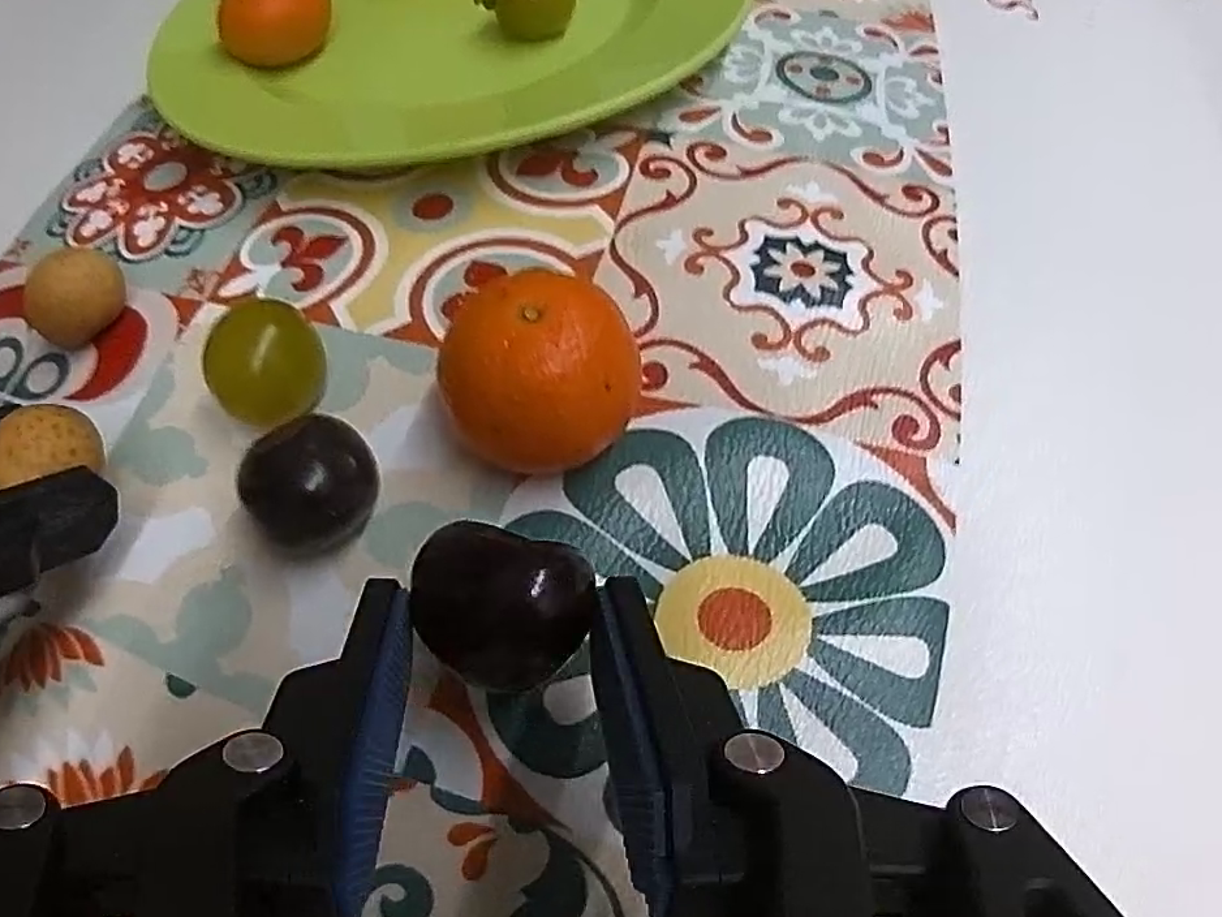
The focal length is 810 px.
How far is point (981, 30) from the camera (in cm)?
24.9
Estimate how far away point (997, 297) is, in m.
0.177
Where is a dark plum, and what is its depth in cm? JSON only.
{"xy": [506, 602], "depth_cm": 11.2}
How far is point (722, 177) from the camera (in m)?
0.211
